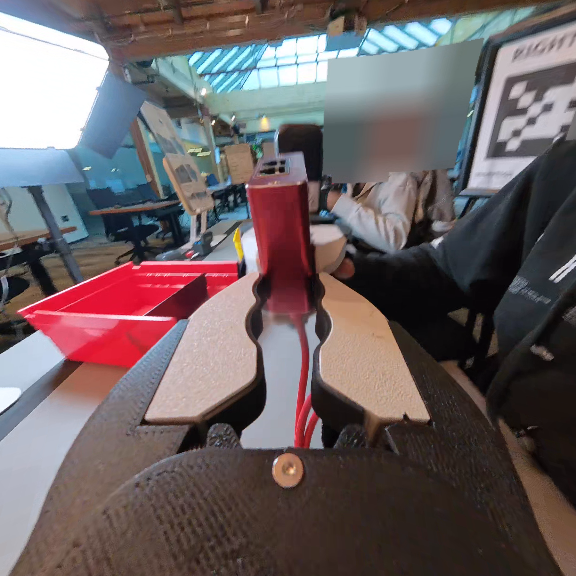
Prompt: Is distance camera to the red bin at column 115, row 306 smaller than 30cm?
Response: nope

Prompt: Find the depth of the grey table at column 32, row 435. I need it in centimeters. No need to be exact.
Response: 30cm

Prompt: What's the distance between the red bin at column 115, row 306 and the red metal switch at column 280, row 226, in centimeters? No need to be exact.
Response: 55cm

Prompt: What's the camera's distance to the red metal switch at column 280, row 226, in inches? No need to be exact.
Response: 4in

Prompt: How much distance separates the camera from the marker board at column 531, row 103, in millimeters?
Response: 506mm

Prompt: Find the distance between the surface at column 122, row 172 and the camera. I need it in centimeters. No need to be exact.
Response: 505cm

